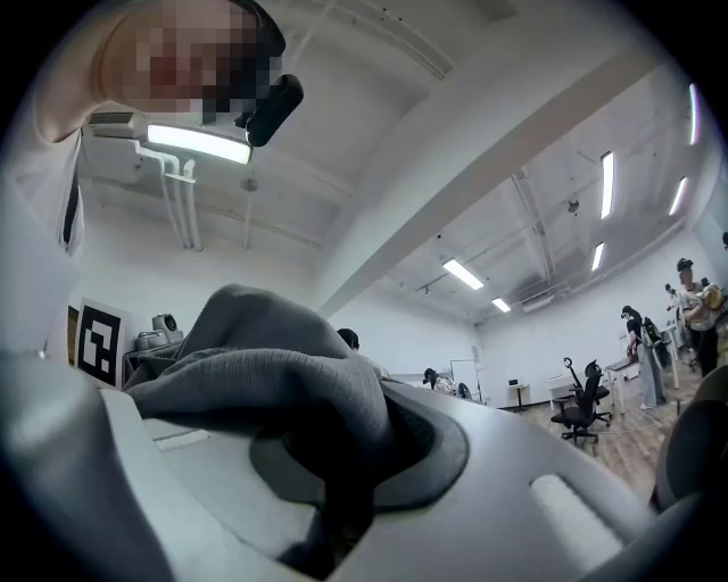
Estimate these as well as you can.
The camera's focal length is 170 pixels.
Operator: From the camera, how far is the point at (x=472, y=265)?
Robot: I'd say 3.48 m.
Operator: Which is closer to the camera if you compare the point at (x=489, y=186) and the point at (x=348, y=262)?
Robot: The point at (x=489, y=186), I think.
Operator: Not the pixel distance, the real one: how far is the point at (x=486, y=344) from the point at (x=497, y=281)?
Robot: The distance is about 2.68 m.
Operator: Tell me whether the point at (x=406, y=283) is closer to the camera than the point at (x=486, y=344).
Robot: yes
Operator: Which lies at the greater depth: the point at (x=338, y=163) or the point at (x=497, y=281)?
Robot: The more distant is the point at (x=497, y=281).
